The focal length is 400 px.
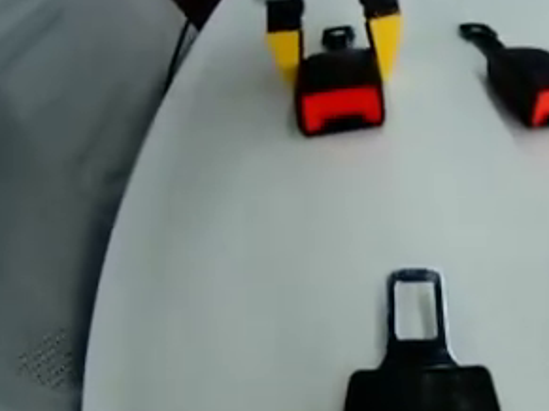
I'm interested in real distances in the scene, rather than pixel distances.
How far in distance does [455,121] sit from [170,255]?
0.575ft

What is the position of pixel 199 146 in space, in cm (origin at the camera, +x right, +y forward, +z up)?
(-5.2, 26.2, 4.0)

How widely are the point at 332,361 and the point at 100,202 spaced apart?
203 mm

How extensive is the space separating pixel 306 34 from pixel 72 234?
0.26 metres

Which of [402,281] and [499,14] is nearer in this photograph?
[402,281]

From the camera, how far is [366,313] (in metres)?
0.15

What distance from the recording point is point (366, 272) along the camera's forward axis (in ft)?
0.53

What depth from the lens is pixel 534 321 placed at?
0.12m

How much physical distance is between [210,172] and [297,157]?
0.175 ft

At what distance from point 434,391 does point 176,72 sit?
0.36 metres

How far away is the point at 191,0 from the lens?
1053 millimetres

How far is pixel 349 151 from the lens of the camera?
21.7cm

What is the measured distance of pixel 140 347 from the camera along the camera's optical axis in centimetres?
17.2

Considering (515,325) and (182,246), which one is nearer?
(515,325)

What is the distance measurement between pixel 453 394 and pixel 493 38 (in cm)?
28.3

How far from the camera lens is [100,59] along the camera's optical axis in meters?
0.30

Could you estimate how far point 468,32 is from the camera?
284mm

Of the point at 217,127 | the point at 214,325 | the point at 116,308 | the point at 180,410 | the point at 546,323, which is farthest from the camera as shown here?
the point at 217,127

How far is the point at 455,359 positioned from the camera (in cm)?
12.6

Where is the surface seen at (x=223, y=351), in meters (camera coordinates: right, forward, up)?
(-0.024, 0.158, -0.058)

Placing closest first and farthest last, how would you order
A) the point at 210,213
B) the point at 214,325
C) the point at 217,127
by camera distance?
1. the point at 214,325
2. the point at 210,213
3. the point at 217,127

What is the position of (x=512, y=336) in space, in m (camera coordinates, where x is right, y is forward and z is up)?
(0.088, 0.124, -0.049)

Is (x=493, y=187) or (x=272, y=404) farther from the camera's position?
(x=493, y=187)
